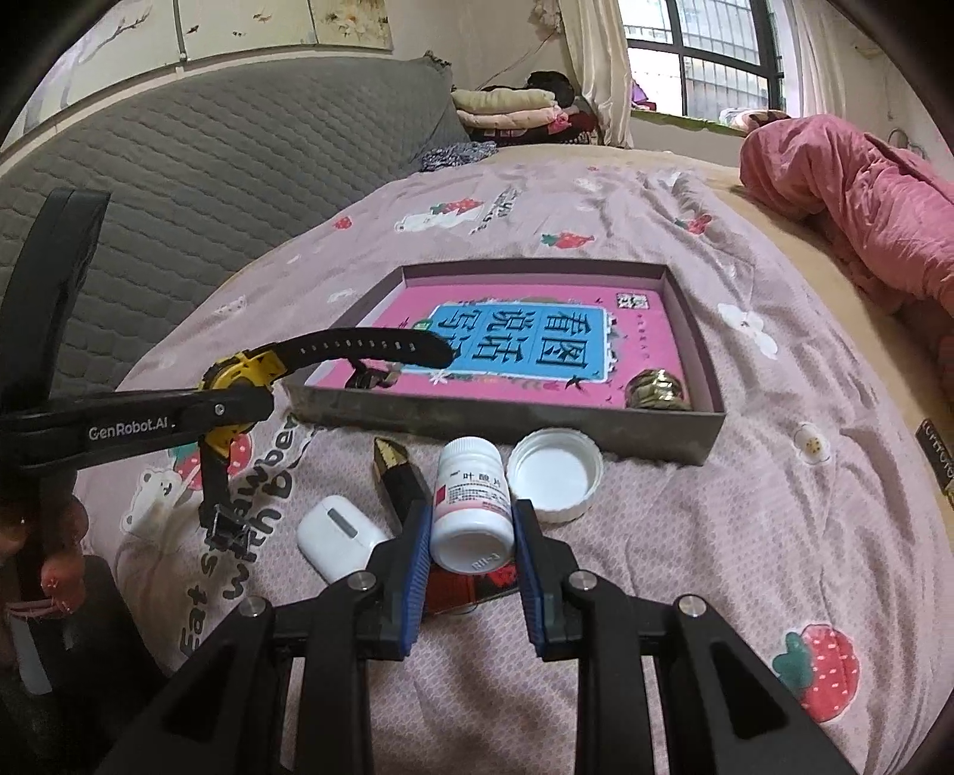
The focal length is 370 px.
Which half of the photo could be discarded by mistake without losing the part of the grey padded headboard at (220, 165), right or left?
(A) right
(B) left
(A)
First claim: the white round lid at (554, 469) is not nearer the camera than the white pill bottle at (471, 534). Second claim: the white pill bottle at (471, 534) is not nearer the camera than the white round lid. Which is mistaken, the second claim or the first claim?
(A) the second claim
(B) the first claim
(A)
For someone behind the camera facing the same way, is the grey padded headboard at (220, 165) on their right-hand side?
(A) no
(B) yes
(A)
